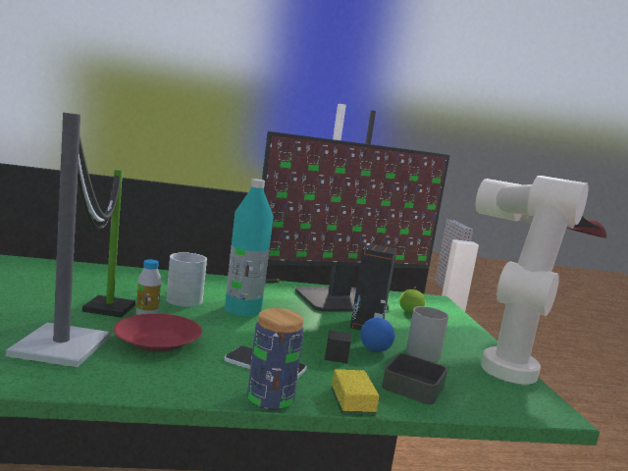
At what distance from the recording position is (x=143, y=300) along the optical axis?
115.7 centimetres

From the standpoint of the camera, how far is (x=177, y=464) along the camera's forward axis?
187.9cm

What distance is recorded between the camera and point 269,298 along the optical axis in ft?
4.575

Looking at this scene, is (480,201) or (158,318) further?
(480,201)

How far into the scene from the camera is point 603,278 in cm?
603.1

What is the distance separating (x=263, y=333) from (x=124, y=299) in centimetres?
50.1

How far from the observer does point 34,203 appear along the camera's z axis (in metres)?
1.628

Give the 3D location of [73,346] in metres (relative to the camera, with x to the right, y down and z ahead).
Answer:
(-0.423, 0.195, 0.952)

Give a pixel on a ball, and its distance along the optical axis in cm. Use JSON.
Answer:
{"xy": [377, 335], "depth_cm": 111.5}

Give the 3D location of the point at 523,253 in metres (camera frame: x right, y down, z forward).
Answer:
(0.428, 0.037, 1.110)

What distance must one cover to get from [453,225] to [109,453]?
3405 mm

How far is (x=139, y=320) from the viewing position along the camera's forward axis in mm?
1099

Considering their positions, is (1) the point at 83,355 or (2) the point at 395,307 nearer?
(1) the point at 83,355

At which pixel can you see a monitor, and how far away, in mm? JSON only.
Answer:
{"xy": [348, 207], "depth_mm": 1402}

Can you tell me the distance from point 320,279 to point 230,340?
724 mm

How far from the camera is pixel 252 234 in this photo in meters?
1.211

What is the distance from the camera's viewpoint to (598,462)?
2301 mm

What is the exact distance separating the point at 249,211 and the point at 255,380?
0.450 meters

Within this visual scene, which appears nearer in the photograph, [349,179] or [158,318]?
[158,318]
